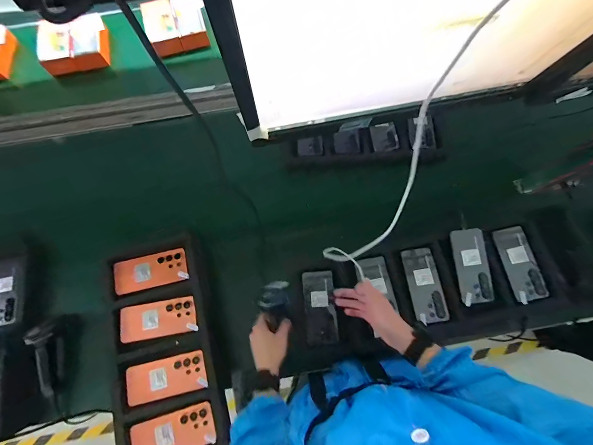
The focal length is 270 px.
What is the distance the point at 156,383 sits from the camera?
0.58 metres

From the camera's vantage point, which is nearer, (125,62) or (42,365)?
(42,365)

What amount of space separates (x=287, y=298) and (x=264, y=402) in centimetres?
26.0

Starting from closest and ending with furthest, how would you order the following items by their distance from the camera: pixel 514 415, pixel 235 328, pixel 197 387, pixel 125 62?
pixel 514 415 → pixel 197 387 → pixel 235 328 → pixel 125 62

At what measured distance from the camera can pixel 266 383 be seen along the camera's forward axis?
473mm

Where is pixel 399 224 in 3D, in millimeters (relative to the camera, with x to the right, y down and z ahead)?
(251, 6, 663)

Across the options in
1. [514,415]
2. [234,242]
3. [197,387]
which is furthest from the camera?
[234,242]

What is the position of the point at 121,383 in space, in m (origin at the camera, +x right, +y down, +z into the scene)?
(-0.380, 0.350, 0.591)

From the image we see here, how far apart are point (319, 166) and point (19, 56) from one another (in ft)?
3.76

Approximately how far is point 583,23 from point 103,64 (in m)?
1.19

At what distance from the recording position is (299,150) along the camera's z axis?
0.83 meters

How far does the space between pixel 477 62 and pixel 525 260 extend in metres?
0.50

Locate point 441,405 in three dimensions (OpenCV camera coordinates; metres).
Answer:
(0.196, 0.248, 0.368)

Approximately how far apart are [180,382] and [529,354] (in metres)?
1.24

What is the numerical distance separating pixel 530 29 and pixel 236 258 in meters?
0.66

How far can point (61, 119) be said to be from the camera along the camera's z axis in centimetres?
80.2

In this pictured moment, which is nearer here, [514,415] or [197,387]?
[514,415]

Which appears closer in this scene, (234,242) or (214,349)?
(214,349)

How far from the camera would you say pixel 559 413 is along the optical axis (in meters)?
0.32

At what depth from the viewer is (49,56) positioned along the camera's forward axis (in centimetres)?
87.3

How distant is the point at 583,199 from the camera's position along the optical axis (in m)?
0.72

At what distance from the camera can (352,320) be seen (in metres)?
0.63

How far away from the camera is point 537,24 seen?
268 mm
